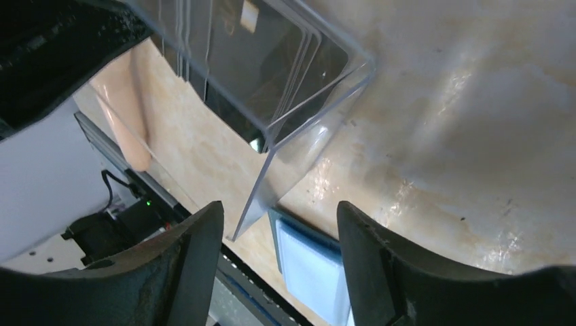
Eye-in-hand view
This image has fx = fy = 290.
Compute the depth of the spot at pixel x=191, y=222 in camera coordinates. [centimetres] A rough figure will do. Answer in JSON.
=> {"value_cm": 11}
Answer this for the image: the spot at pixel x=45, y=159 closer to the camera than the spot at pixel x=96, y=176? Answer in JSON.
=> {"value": true}
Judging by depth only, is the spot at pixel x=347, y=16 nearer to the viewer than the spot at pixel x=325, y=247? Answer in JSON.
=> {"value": true}
